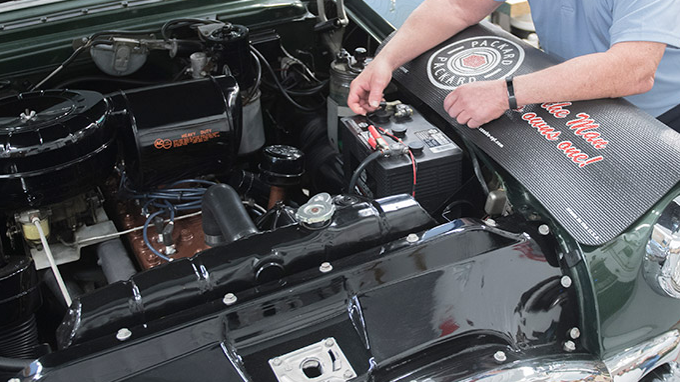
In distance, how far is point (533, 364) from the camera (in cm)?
133

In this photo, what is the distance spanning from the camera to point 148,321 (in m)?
1.28

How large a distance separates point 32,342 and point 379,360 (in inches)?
23.1

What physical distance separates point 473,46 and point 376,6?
441mm

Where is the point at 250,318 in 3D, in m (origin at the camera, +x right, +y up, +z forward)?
(-0.13, -0.19, 1.29)

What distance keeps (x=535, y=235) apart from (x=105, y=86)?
1080 mm

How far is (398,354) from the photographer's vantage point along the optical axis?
1.33 metres

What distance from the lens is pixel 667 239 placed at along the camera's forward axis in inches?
52.6

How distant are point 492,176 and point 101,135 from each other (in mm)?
748

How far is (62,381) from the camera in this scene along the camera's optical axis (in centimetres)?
119

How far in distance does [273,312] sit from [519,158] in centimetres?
57

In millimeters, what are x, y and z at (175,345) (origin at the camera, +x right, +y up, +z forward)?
(-231, -217, 1246)

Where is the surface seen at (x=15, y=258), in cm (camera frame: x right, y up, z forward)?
(-54, -11, 150)

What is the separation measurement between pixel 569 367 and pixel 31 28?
1.47 meters

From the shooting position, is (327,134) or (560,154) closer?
(560,154)

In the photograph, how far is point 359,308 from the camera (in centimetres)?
133

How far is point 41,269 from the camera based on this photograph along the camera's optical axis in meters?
1.61

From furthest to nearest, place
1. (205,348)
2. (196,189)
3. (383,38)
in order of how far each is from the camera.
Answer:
1. (383,38)
2. (196,189)
3. (205,348)

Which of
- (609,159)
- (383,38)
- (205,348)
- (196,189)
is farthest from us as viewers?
(383,38)

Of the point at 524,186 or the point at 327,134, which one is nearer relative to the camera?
the point at 524,186

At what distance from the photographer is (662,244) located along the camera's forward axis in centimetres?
134

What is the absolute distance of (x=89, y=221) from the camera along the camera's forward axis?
1.73 m

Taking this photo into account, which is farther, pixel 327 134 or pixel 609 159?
pixel 327 134
